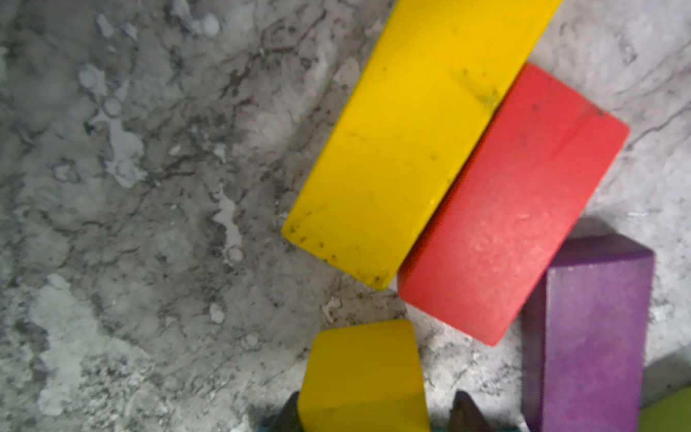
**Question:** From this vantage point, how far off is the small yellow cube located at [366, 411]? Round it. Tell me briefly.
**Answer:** Close to 8 centimeters.

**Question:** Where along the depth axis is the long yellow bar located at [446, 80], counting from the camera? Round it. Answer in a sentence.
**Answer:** The camera is 7 centimeters from the long yellow bar located at [446, 80].

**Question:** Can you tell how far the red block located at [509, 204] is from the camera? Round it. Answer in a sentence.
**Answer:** It's 8 centimeters away.

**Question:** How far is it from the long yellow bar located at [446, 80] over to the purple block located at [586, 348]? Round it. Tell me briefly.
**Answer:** Straight line: 7 centimeters.

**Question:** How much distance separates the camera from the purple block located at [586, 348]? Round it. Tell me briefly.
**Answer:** Estimated at 9 centimeters.

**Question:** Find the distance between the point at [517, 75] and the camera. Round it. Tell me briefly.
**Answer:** Roughly 7 centimeters from the viewpoint.

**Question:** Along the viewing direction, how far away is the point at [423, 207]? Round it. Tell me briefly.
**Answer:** Around 8 centimeters.

